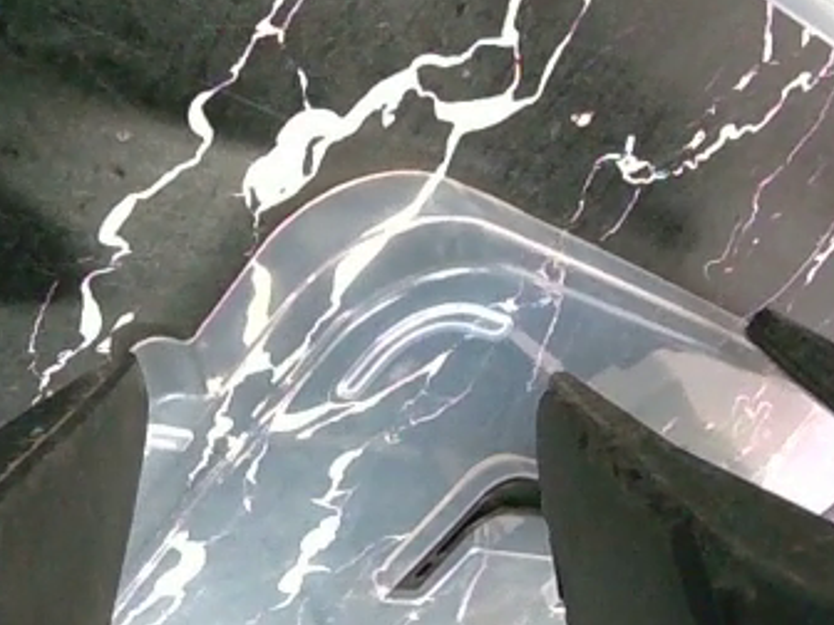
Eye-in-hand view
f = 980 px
Q1. Along the line the hand is pointing, how far ahead of the fingertips does the lid near (x=341, y=613) lie in mm? Number only.
A1. 14

